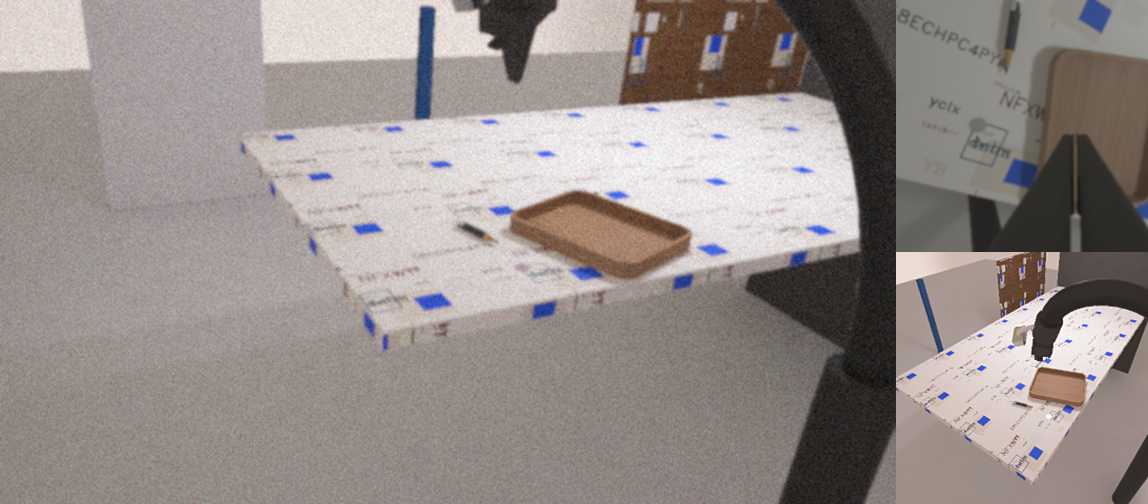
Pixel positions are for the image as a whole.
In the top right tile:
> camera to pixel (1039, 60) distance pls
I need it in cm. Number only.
36.4
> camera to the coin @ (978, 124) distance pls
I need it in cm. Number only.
36.9
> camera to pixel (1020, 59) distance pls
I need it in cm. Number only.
35.9
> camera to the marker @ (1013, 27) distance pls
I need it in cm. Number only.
33.3
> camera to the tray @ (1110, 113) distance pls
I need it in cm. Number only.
40.6
